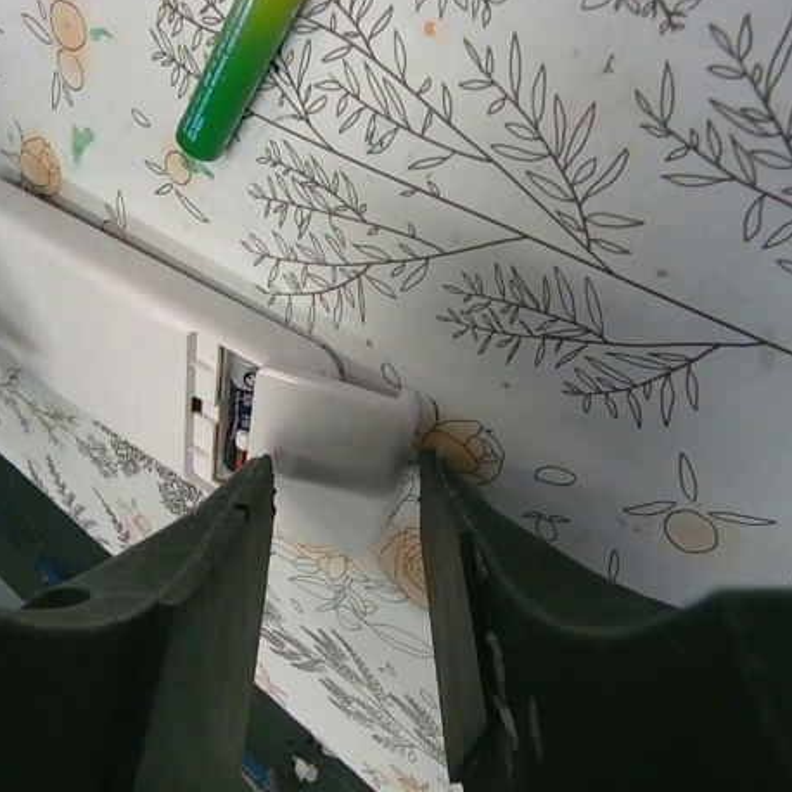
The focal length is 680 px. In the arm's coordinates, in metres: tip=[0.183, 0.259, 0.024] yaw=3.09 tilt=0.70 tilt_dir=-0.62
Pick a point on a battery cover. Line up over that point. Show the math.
Battery cover: at (336, 440)
Going straight down, the gripper lands at: (347, 471)
Offset right in the image ~ -0.002 m
Offset up in the image ~ 0.009 m
Image right, in the arm's axes = (cos(yaw), sin(yaw)) = (cos(3.09), sin(3.09)) = (-0.999, 0.052)
Image up, in the arm's axes = (-sin(yaw), cos(yaw)) = (-0.052, -0.999)
Move = offset right * image right + offset up * image up = -0.002 * (-0.999, 0.052) + 0.009 * (-0.052, -0.999) = (0.002, -0.009) m
New position = tip + move = (0.183, 0.259) + (0.002, -0.009) = (0.185, 0.250) m
Distance to move = sqrt(0.002**2 + (-0.009)**2) = 0.009 m
Lined up to begin with (within 0.02 m)? 0.009 < 0.02, so yes
